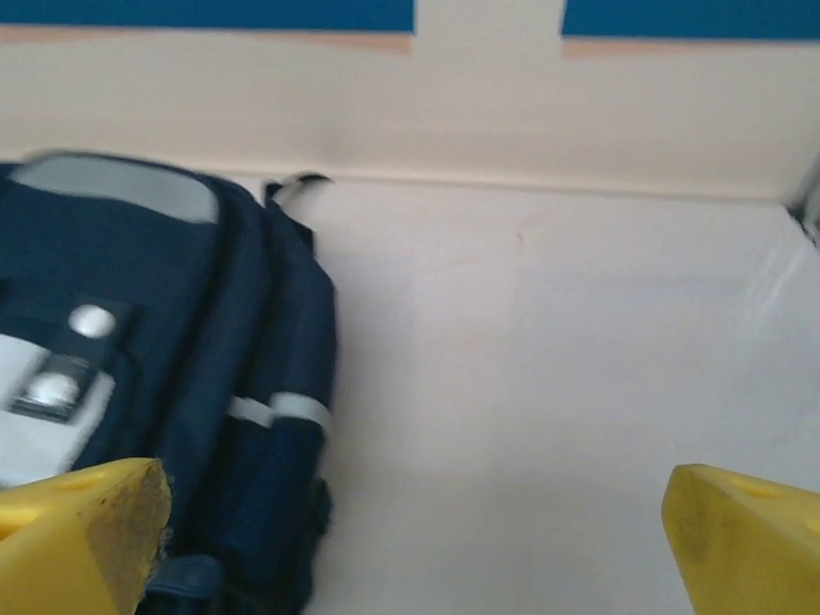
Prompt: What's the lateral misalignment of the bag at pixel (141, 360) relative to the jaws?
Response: I'd say 11.8 cm to the left.

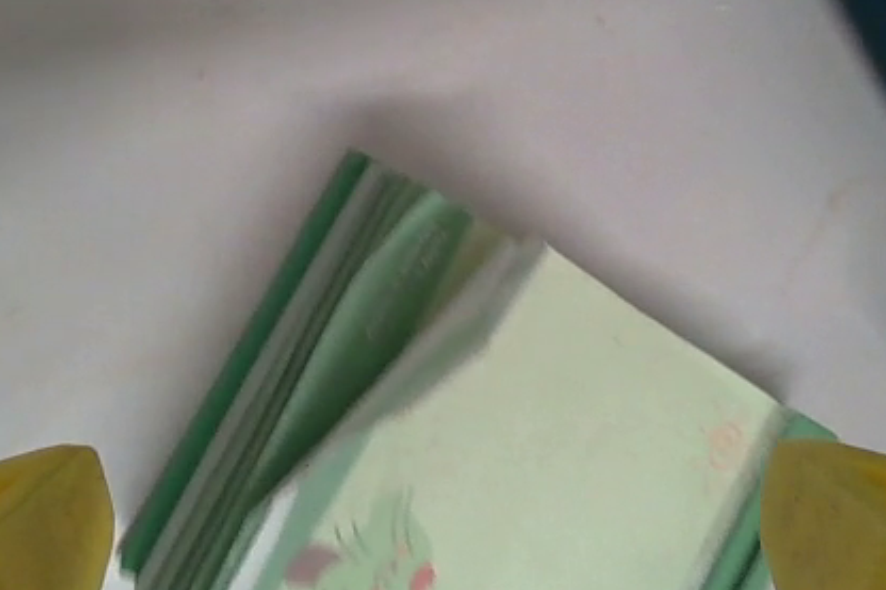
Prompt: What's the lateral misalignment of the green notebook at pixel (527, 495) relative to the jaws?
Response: I'd say 2.0 cm to the right.

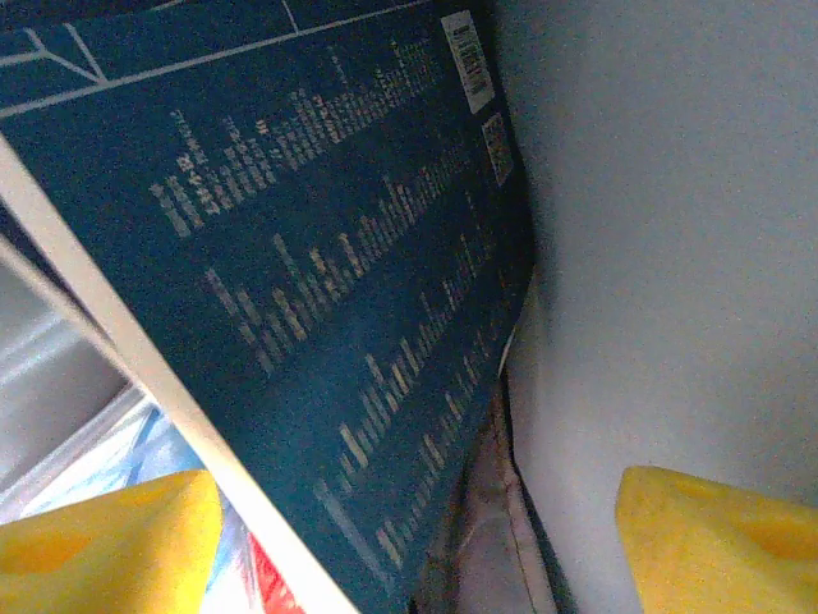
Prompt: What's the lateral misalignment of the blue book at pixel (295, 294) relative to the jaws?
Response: I'd say 2.5 cm to the left.

